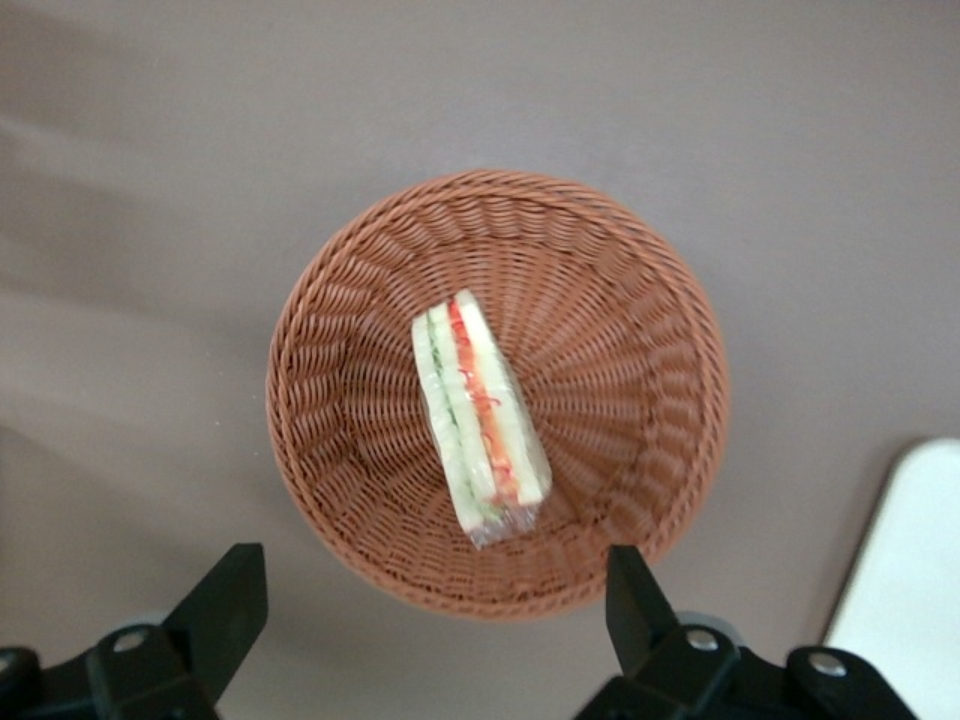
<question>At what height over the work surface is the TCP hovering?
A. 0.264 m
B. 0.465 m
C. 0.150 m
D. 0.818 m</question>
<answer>A.</answer>
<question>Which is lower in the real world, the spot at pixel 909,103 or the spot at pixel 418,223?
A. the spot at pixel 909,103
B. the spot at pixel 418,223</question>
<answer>A.</answer>
